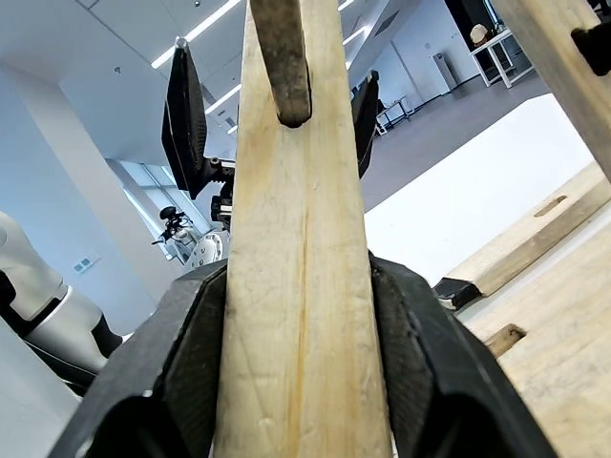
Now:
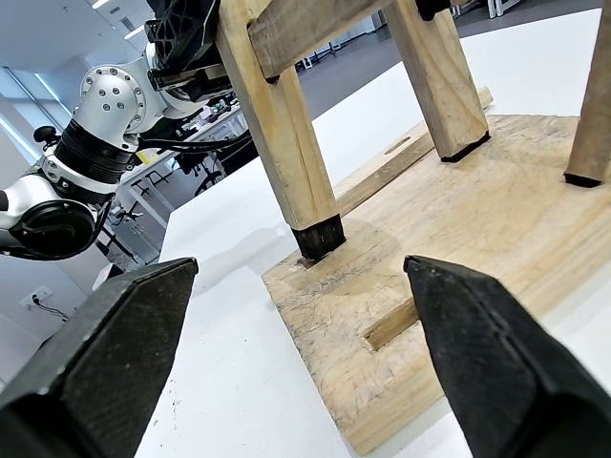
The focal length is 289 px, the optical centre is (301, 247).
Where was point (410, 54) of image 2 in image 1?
[585, 112]
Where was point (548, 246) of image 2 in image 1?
out of view
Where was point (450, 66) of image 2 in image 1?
out of view
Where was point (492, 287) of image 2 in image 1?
on the gripper
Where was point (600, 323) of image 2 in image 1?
out of view
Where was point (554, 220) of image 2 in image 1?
out of view
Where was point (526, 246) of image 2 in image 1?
out of view
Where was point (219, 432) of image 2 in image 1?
out of view
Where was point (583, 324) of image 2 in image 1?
out of view
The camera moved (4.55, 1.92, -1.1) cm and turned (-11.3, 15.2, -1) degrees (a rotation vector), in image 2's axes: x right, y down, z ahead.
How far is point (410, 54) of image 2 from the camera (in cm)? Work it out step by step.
In image 1: (585, 112)
Lens distortion: small
With the camera's turn undone = (585, 112) rotated by (11.3, -15.2, 1) degrees = (485, 75)
Shift in x = 485 - 410 = 75 px
Pixels from centre = 485 - 301 = 184 px
Depth = (focal length * move right - pixels from centre * move ahead) / shift = (289 * 4.55 - 184 * (-1.1)) / 75 = (1314.95 - (-202.4)) / 75 = 1517.35 / 75 = 20.2 cm
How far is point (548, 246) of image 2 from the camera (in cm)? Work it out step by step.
In image 1: out of view, so can't triangulate
Depth ≈ 12.9 cm
